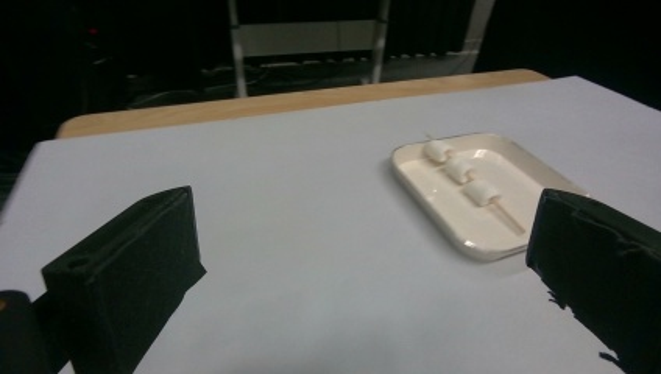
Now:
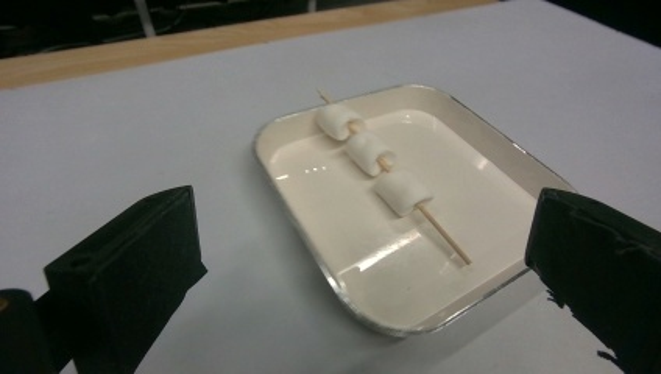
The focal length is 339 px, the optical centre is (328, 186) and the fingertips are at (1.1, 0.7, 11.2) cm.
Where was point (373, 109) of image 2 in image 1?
[459, 146]
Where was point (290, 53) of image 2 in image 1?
[397, 108]
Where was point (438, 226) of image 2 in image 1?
[506, 213]
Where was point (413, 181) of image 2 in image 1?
[490, 185]
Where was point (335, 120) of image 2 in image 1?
[439, 149]
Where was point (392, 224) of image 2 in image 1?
[476, 210]
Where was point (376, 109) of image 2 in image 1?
[461, 146]
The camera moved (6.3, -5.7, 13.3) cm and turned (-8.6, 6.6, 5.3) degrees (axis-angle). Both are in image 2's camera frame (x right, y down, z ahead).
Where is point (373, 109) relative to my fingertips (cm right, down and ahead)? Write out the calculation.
Same point in image 1: (459, 146)
Lens distortion: small
Corrected for the turn = (459, 146) rotated by (8.6, -6.6, -5.3) degrees = (413, 85)
Disparity in x = 413 - 373 = 40 px
Pixels from centre = 413 - 328 = 85 px
Depth = (focal length · move right - pixels from centre · move ahead) / disparity = (339 · 6.3 - 85 · 13.3) / 40 = (2135.7 - 1130.5) / 40 = 1005.2 / 40 = 25.1 cm
Right of the camera = (x - centre x) · depth / focal length = (373 - 328) · 25.1 / 339 = 3.3 cm
Down from the camera = (y - centre y) · depth / focal length = (109 - 186) · 25.1 / 339 = -5.7 cm
From the fingertips = (right, down, depth) - fingertips = (3.3, -5.7, 25.1) - (1.1, 0.7, 11.2) = (2.2, -6.4, 13.9) cm
Between the fingers? no
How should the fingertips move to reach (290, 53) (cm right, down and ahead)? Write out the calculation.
Same point in image 1: (397, 108)
Lens distortion: small
Corrected for the turn = (397, 108) rotated by (8.6, -6.6, -5.3) degrees = (349, 49)
Disparity in x = 349 - 290 = 59 px
Pixels from centre = 349 - 328 = 21 px
Depth = (focal length · move right - pixels from centre · move ahead) / disparity = (339 · 6.3 - 21 · 13.3) / 59 = (2135.7 - 279.3) / 59 = 1856.4 / 59 = 31.5 cm
Right of the camera = (x - centre x) · depth / focal length = (290 - 328) · 31.5 / 339 = -3.5 cm
Down from the camera = (y - centre y) · depth / focal length = (53 - 186) · 31.5 / 339 = -12.4 cm
From the fingertips = (right, down, depth) - fingertips = (-3.5, -12.4, 31.5) - (1.1, 0.7, 11.2) = (-4.6, -13.1, 20.3) cm
Between the fingers? no
